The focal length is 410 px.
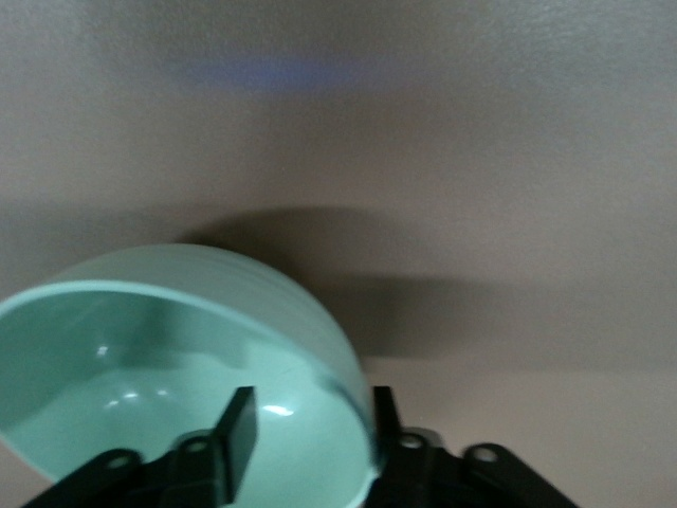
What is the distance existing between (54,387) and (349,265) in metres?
0.117

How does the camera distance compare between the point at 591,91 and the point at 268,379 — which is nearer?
the point at 591,91

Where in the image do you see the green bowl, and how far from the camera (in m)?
(160, 361), 0.174 m

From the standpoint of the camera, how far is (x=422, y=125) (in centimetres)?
12.7

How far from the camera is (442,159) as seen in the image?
0.132 metres

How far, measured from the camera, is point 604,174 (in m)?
0.127

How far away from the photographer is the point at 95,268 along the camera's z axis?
4.27 inches

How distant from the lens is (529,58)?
114mm

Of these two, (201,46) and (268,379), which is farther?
(268,379)

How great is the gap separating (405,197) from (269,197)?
0.158ft

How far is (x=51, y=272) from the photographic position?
7.09 inches

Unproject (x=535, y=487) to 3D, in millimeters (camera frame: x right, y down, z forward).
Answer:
(45, 54, 94)

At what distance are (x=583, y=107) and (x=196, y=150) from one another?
12.3 cm

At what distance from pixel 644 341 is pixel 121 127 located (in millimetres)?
211

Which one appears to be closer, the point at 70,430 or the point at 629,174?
the point at 629,174

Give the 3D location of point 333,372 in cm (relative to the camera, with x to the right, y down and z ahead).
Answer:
(-0.2, 3.2, 11.4)

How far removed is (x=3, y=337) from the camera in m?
0.121

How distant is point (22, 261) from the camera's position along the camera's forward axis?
0.588 ft
